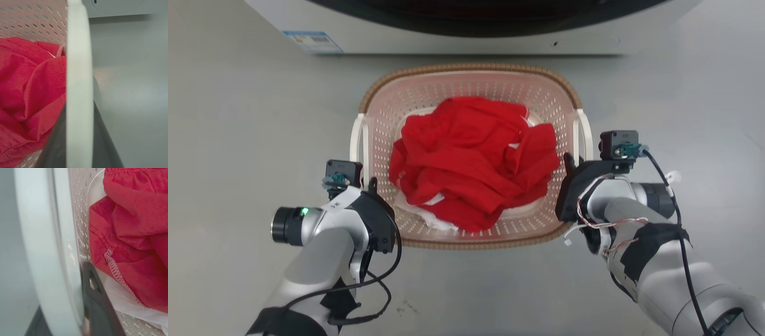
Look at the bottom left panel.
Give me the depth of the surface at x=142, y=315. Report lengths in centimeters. 14.4
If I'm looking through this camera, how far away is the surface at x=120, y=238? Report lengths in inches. 5.9
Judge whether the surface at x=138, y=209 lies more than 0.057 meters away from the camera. Yes.
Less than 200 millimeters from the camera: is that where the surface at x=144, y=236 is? Yes.
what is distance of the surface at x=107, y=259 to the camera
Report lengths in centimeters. 15.2
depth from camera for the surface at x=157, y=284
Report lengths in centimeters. 13.2
